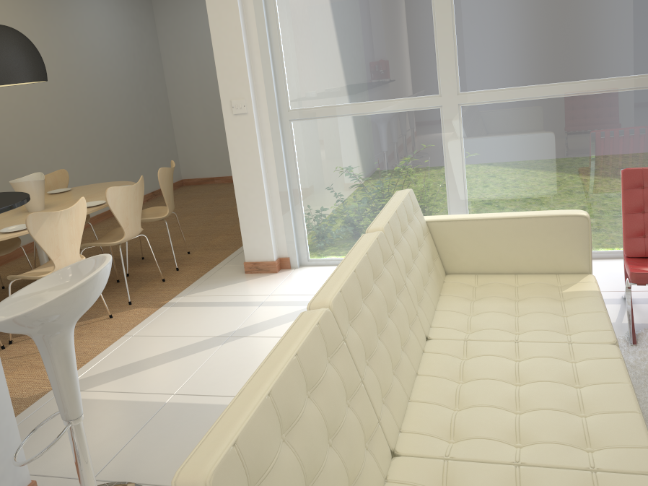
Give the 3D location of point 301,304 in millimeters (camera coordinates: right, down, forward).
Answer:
(-156, 421, 4438)

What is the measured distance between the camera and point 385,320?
7.34ft

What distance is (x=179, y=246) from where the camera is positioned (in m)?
6.38

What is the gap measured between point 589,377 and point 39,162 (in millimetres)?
6420

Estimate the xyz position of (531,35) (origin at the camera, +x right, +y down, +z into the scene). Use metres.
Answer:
(1.42, -1.42, 4.28)

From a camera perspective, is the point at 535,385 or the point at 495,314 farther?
the point at 495,314

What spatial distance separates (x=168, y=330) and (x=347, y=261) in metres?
2.40

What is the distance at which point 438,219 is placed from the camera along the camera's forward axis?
3283mm

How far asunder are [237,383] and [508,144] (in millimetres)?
2541

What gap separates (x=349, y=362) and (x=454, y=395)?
0.56 meters

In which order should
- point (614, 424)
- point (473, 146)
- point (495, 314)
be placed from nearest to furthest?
point (614, 424)
point (495, 314)
point (473, 146)

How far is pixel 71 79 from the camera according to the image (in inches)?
297

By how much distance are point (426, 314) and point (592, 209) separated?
92.8 inches

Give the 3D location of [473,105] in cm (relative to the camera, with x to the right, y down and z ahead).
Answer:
(107, -98, 452)

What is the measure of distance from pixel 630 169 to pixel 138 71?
712cm

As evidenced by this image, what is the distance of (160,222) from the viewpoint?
7.59m

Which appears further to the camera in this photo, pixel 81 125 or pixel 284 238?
pixel 81 125

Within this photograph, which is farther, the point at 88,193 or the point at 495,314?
the point at 88,193

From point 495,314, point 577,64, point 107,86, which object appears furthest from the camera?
point 107,86

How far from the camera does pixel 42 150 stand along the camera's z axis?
278 inches

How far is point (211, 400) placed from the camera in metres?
3.30

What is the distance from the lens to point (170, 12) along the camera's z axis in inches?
362

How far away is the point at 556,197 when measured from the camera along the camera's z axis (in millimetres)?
4550
